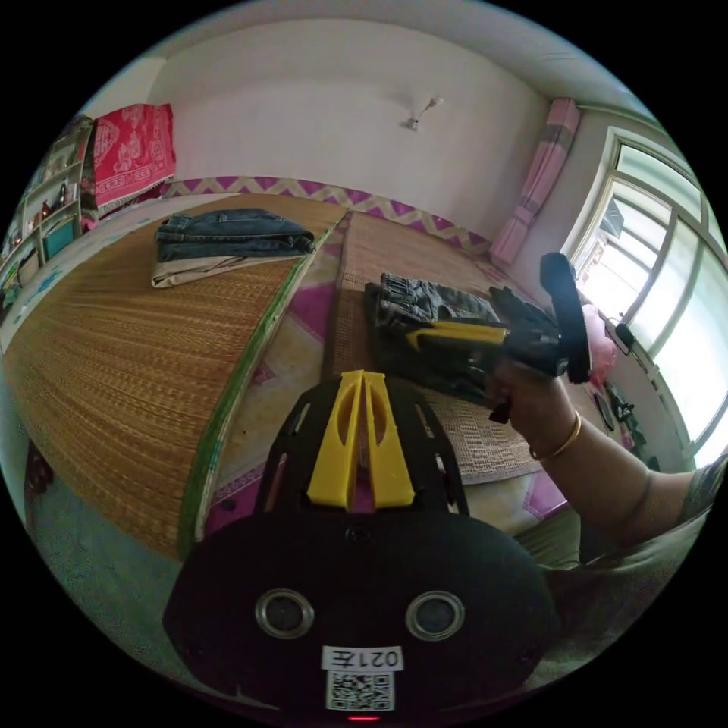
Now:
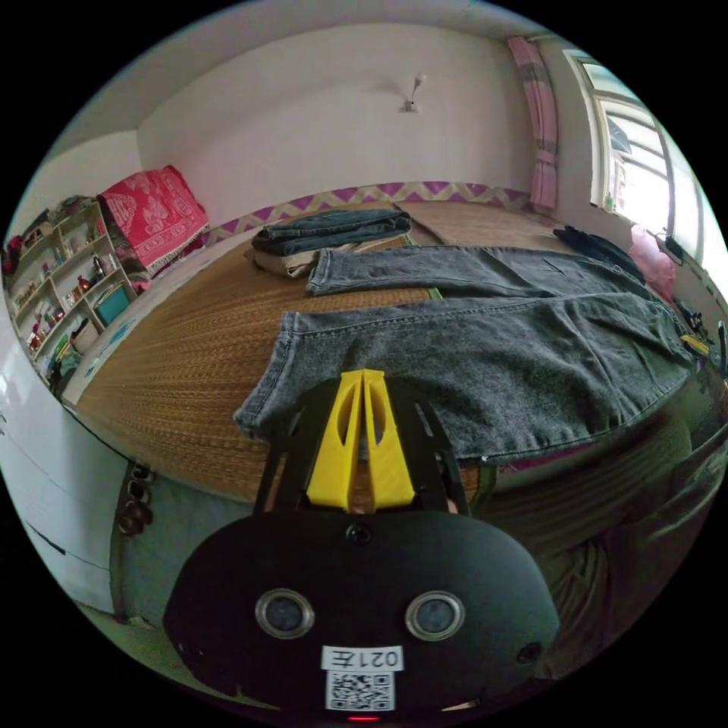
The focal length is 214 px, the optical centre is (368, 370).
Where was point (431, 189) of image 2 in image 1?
[395, 209]
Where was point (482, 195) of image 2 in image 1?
[444, 231]
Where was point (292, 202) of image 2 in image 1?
[256, 179]
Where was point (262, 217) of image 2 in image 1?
[224, 185]
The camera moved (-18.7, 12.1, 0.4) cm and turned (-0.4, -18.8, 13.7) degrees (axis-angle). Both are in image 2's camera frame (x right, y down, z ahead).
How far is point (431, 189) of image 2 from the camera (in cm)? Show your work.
Match in image 1: (395, 209)
Lens distortion: too large to triangulate
Estimated depth ≈ 164.5 cm
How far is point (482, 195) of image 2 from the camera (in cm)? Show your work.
Match in image 1: (444, 231)
Lens distortion: too large to triangulate
Estimated depth ≈ 161.0 cm
